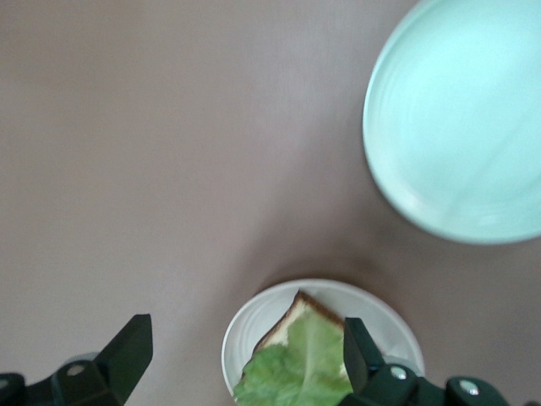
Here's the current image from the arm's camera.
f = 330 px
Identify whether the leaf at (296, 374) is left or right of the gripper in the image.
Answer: right
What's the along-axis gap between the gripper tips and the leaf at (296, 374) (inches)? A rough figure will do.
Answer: 5 in
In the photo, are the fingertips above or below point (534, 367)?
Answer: above
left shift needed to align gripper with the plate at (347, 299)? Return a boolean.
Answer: false
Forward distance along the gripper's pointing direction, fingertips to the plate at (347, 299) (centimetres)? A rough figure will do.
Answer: 15 cm
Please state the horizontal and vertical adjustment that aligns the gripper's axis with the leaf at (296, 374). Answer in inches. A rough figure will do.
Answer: right: 1 in; down: 5 in
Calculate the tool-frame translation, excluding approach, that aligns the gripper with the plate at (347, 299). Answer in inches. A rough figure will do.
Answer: right: 3 in; down: 2 in
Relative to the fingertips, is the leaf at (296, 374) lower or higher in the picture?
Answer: lower
